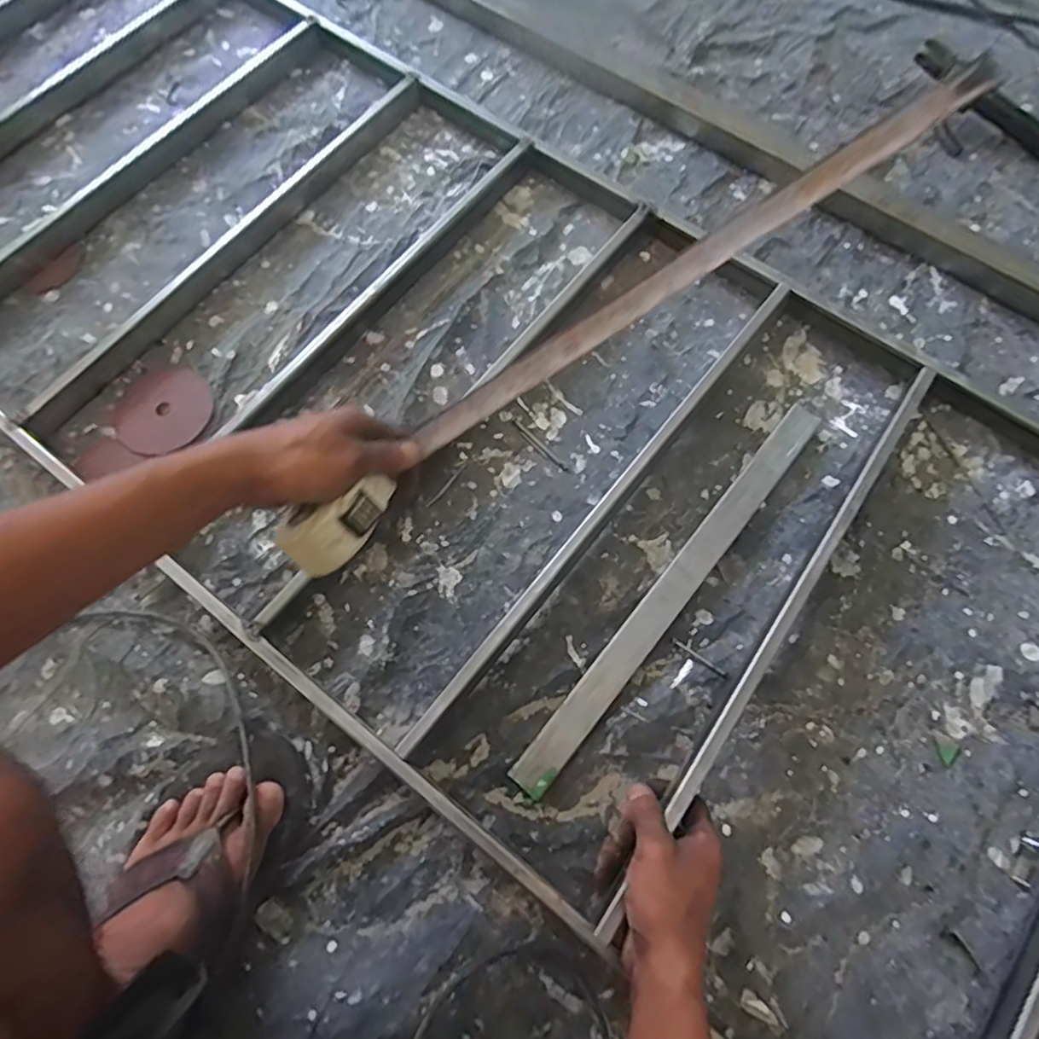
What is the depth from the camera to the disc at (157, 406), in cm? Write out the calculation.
Edges: (113, 412), (213, 412)
Actual size across the view ≈ 10.6 cm
Size in the image = 213 - 113 = 100 px
Focal length ≈ 640 px
Depth = focal length · actual size / size in the image = 640 · 10.6 / 100 = 67.8 cm
